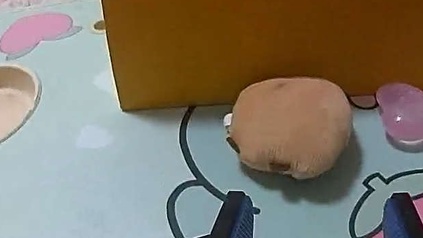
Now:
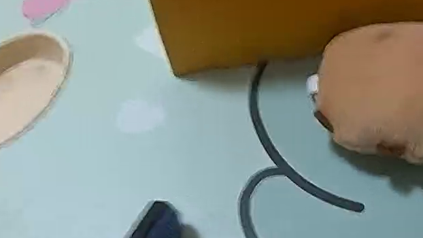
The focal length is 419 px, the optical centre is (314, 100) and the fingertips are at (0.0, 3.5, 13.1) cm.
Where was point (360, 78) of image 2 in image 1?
[261, 116]
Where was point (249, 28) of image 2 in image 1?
[185, 77]
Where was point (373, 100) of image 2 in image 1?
[269, 131]
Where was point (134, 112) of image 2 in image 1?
[89, 135]
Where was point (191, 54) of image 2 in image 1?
[137, 94]
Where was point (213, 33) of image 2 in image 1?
[157, 80]
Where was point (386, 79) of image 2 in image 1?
[280, 117]
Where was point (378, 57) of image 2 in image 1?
[275, 100]
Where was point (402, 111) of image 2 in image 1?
[290, 139]
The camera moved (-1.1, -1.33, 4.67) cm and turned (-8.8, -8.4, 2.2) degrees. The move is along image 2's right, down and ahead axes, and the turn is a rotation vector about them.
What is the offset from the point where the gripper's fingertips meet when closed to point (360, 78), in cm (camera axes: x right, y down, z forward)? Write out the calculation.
In image 1: (261, 116)
Lens distortion: small
Without the rotation = (261, 116) rotated by (8.8, 8.4, -2.2) degrees = (322, 52)
Parallax in x = 322 − 360 = -38 px
Pixels from centre = 322 − 314 = 8 px
Depth = (focal length × move right − pixels from centre × move ahead) / parallax = (419 × (-1.1) − 8 × 4.67) / (-38) = (-460.9 − 37.36) / (-38) = -498.26 / (-38) = 13.1 cm
Right of the camera = (x − centre x) × depth / focal length = (360 − 314) × 13.1 / 419 = 1.4 cm
Down from the camera = (y − centre y) × depth / focal length = (78 − 100) × 13.1 / 419 = -0.7 cm
From the fingertips = (right, down, depth) − fingertips = (1.4, -0.7, 13.1) − (0.0, 3.5, 13.1) = (1.4, -4.2, 0.0) cm
Between the fingers? no
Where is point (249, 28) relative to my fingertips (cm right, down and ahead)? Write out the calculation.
In image 1: (185, 77)
Lens distortion: too large to triangulate
Depth by eye ≈ 15.3 cm
Right of the camera = (x − centre x) × depth / focal length = (249 − 314) × 15.3 / 419 = -2.4 cm
Down from the camera = (y − centre y) × depth / focal length = (28 − 100) × 15.3 / 419 = -2.6 cm
From the fingertips = (right, down, depth) − fingertips = (-2.4, -2.6, 15.3) − (0.0, 3.5, 13.1) = (-2.4, -6.1, 2.2) cm
Between the fingers? no
